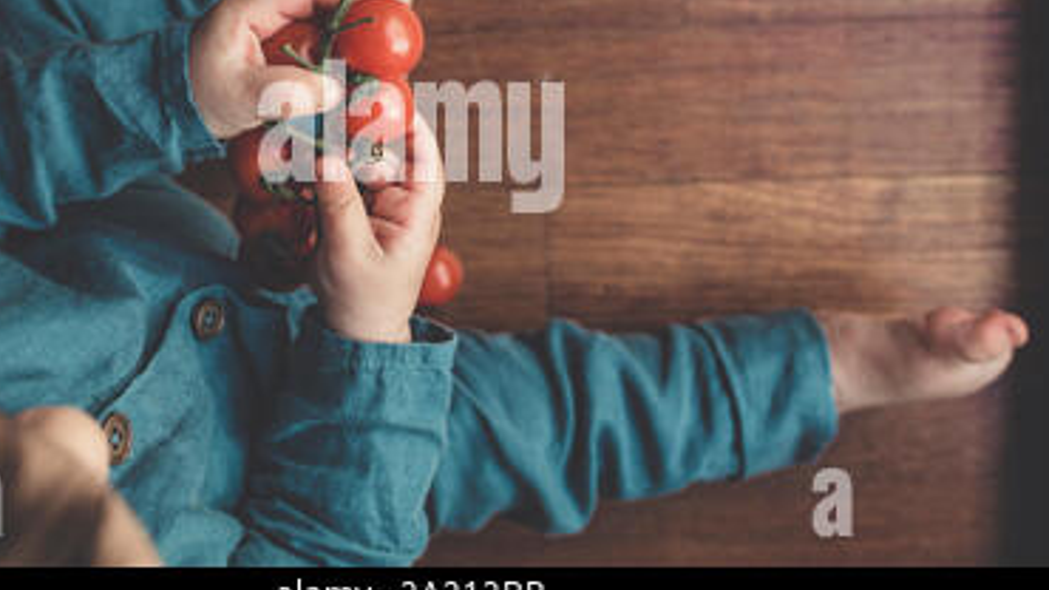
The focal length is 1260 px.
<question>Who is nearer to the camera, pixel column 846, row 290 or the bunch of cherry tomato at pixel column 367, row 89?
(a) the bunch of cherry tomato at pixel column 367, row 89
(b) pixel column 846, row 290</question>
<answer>a</answer>
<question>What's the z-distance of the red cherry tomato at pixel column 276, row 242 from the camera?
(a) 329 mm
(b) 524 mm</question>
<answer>b</answer>
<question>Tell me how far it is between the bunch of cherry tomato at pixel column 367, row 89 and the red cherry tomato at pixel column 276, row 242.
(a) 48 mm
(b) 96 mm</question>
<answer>b</answer>
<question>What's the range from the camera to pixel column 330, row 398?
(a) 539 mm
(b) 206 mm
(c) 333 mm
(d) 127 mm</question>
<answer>a</answer>
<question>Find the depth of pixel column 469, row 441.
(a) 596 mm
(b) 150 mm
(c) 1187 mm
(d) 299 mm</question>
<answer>a</answer>
